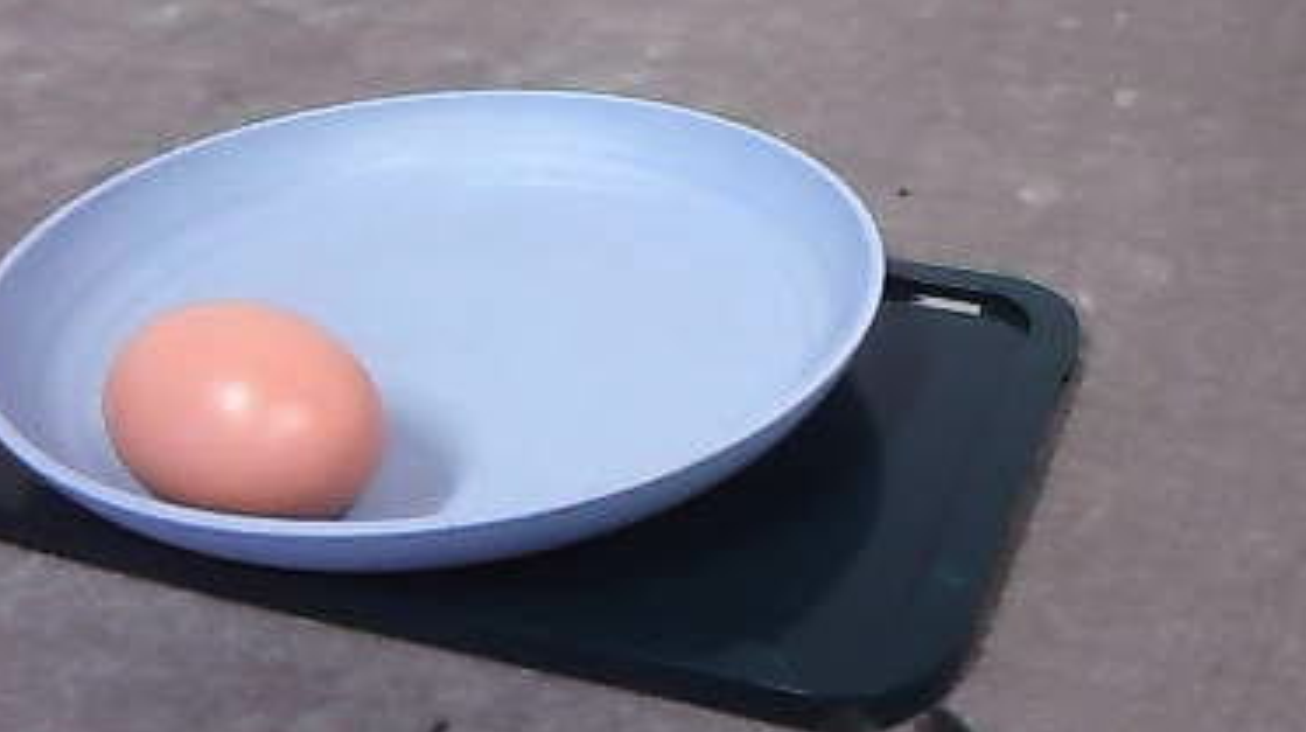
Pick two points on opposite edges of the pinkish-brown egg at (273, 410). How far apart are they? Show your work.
Actual span: about 5.2 cm
Edge pixels: (102, 401), (385, 416)
Span in pixels = sqrt((385 - 102)^2 + (416 - 401)^2) = 283 px
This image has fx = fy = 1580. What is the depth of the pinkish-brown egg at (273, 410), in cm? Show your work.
Depth = focal length * actual span / span in pixels = 1580 * 5.2 / 283 = 29.0 cm
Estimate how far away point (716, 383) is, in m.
0.36
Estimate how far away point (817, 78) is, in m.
0.55
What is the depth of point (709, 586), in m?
0.32
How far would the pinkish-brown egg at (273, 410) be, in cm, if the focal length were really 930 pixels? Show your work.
Depth = focal length * actual span / span in pixels = 930 * 5.2 / 283 = 17.1 cm
